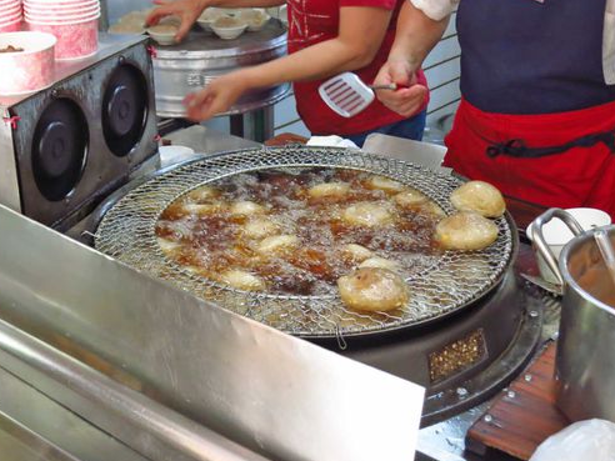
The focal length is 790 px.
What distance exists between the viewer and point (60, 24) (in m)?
1.59

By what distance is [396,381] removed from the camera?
0.88 metres

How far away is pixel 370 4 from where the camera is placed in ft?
8.33

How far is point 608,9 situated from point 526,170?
486 millimetres

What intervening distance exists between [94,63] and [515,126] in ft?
4.01

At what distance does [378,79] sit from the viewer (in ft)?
7.36

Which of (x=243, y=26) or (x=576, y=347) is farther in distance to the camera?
(x=243, y=26)

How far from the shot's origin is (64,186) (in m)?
1.60

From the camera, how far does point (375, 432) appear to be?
92 cm

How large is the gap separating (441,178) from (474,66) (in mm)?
656

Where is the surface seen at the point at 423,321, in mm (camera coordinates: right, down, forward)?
(190, 149, 1297)

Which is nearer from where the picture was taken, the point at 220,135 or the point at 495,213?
the point at 495,213

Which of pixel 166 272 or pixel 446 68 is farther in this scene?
pixel 446 68

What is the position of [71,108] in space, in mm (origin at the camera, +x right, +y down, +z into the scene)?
(-472, -245, 1583)

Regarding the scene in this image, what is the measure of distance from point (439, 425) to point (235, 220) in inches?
25.4

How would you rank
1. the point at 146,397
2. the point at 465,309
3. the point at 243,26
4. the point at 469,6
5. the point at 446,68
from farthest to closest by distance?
the point at 446,68 > the point at 243,26 > the point at 469,6 > the point at 465,309 > the point at 146,397

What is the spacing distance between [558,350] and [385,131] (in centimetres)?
184

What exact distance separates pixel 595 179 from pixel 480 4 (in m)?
0.60

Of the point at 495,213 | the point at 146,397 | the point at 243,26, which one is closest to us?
the point at 146,397

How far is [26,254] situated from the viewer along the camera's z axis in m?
1.27

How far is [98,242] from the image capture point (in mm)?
1508

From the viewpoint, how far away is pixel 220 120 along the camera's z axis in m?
4.14

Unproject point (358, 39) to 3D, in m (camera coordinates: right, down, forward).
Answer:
(0.17, -0.63, 2.60)
